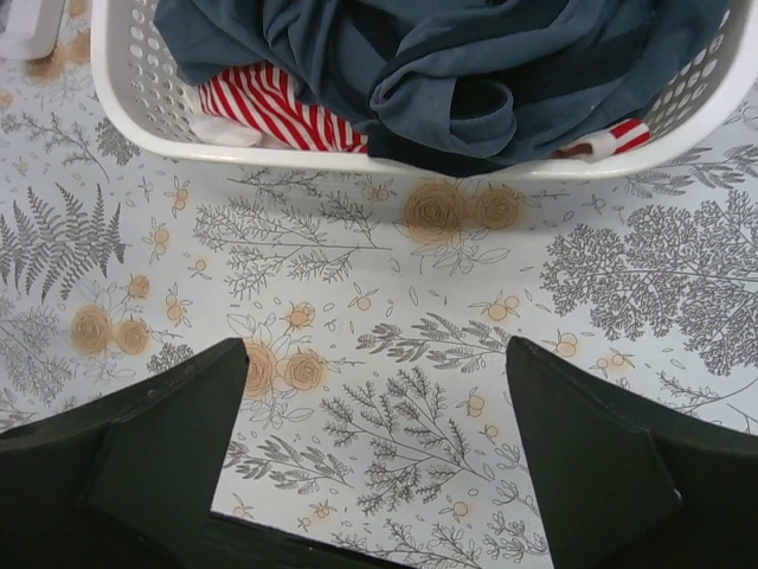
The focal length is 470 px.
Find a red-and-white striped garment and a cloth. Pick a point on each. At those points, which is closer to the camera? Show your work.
Red-and-white striped garment: pixel (254, 95), depth ≈ 29.7 cm
Cloth: pixel (630, 135), depth ≈ 20.5 cm
Compare the depths: 20.5 < 29.7
Closer to the camera: cloth
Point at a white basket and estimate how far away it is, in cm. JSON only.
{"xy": [140, 89], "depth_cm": 29.6}
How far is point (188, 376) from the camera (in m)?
0.11
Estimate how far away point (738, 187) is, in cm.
27.2
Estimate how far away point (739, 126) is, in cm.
27.3
